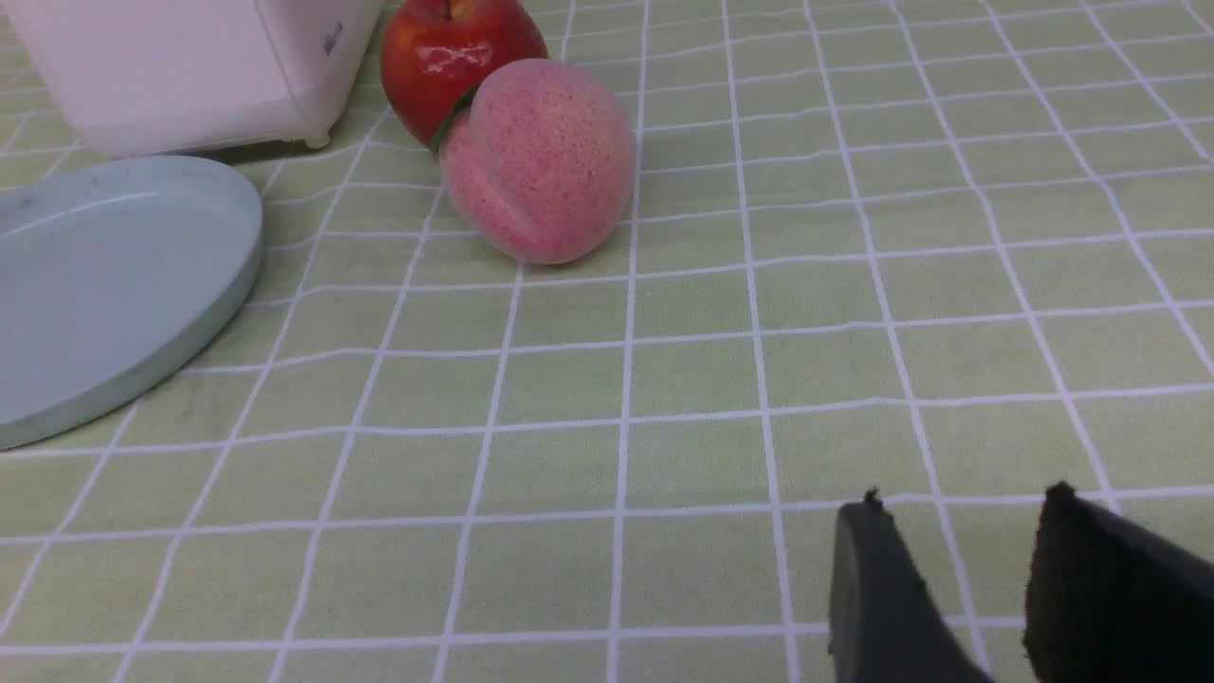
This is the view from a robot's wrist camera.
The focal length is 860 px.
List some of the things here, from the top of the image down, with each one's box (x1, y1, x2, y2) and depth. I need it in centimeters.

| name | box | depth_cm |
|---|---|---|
| white plastic container | [2, 0, 383, 158] | 41.3 |
| red apple | [380, 0, 548, 148] | 39.0 |
| pink peach | [439, 59, 635, 265] | 32.7 |
| gray plate | [0, 156, 263, 450] | 40.0 |

